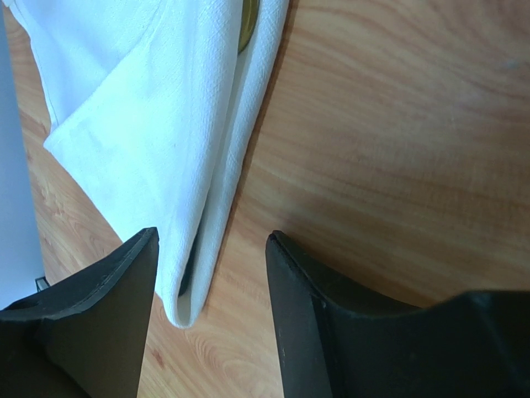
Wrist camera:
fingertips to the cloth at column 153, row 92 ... 4 inches.
